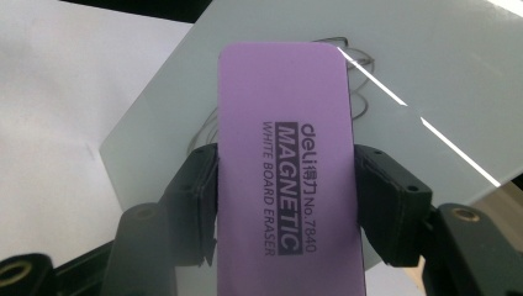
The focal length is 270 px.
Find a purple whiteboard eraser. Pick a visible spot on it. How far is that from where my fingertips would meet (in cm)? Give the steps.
Where the fingertips would meet: at (282, 163), depth: about 11.2 cm
Purple whiteboard eraser: at (289, 243), depth: about 7.8 cm
Forward = object depth - fingertip depth = 7.8 - 11.2 = -3.4 cm
Right of the fingertips: about -0.1 cm
Down from the fingertips: about 2.2 cm
Distance = sqrt(forward^2 + right^2 + down^2) = sqrt((-3.4)^2 + (-0.1)^2 + 2.2^2) = 4.1 cm
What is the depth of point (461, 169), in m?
0.13
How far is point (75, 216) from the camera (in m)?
0.22
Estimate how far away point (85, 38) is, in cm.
36.9
